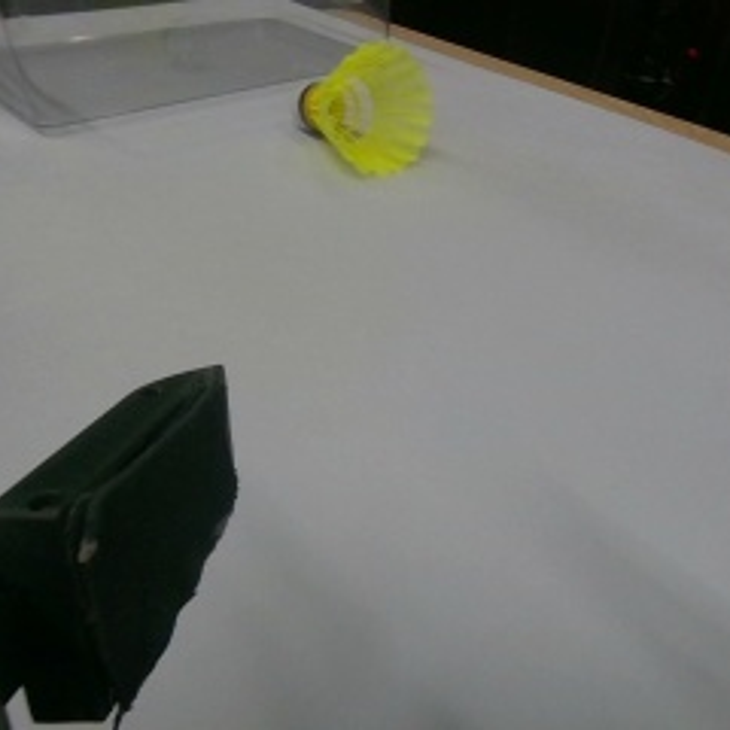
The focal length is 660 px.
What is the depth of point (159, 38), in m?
0.385
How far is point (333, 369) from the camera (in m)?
0.224
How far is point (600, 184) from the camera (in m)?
0.360
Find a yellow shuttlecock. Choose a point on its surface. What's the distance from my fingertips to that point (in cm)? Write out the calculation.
Where the fingertips would meet: pixel (498, 403), depth ≈ 11.2 cm
Yellow shuttlecock: pixel (369, 104), depth ≈ 34.3 cm
Forward = object depth − fingertip depth = 34.3 − 11.2 = 23.1 cm
Right of the fingertips ≈ -4.8 cm
Down from the fingertips ≈ -14.1 cm
Straight-line distance = √(forward² + right² + down²) = √(23.1² + (-4.8)² + (-14.1)²) = 27.5 cm
